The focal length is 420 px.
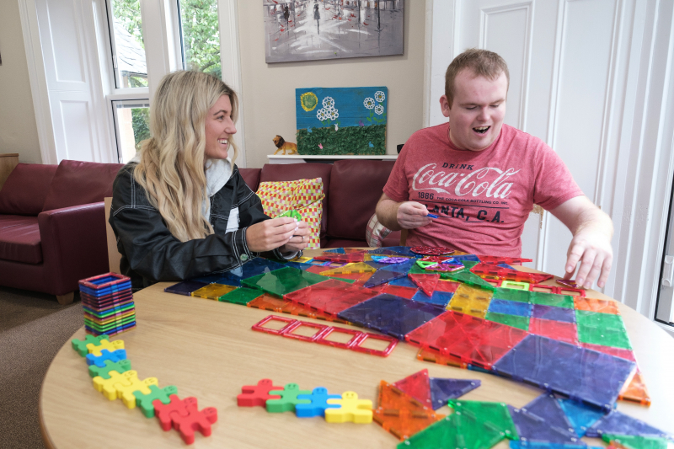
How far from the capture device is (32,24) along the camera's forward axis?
3.86 meters

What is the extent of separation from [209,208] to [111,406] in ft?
2.83

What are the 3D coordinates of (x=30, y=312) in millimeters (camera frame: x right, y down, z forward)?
(-1987, 569, 2709)

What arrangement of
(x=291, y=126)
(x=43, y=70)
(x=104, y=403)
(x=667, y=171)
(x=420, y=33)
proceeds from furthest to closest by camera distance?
(x=43, y=70), (x=291, y=126), (x=420, y=33), (x=667, y=171), (x=104, y=403)

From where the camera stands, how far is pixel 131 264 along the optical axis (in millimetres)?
1116

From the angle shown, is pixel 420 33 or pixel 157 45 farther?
pixel 157 45

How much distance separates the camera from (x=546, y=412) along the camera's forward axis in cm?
56

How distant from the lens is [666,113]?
184cm

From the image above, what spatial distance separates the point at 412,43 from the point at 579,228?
2.07 meters

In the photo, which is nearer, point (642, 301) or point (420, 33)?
point (642, 301)

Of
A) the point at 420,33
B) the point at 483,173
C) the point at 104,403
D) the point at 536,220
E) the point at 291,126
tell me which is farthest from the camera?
the point at 291,126

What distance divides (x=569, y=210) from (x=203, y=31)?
10.6ft

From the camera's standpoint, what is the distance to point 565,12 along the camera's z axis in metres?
2.01

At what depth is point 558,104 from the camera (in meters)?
2.09

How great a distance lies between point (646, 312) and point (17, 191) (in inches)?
186

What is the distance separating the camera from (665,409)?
58 cm

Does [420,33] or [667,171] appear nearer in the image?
[667,171]

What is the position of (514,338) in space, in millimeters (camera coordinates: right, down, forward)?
(315, 202, 742)

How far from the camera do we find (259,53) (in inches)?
129

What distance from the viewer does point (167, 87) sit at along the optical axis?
1.36 m

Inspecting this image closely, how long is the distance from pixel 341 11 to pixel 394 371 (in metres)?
2.82

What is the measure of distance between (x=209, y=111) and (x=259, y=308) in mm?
767

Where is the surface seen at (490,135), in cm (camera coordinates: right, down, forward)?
(54, -31, 146)
